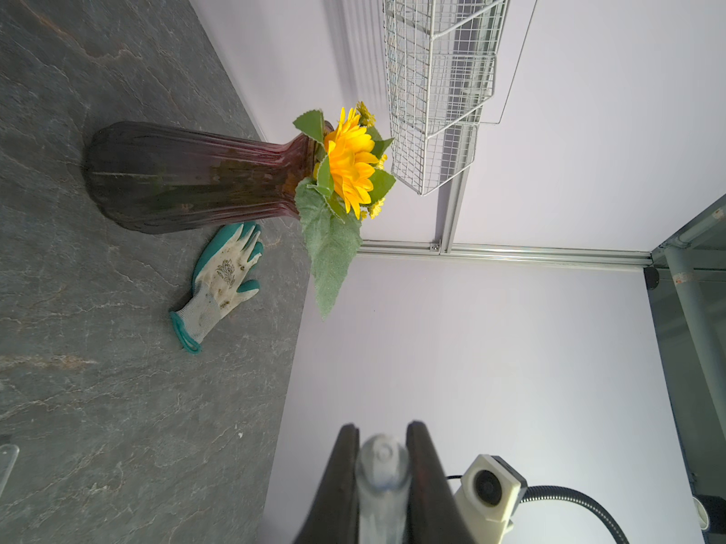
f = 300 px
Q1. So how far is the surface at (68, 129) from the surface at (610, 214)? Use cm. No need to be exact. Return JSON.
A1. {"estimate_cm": 92}

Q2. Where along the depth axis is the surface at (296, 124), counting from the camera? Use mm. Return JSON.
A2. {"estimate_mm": 208}

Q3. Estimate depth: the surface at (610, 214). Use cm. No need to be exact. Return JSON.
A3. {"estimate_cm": 68}

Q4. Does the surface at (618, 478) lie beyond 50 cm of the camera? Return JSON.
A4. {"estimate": true}

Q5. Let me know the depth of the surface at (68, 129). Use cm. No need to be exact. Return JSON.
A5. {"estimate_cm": 27}

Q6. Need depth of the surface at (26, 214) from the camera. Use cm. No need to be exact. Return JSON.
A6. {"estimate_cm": 24}

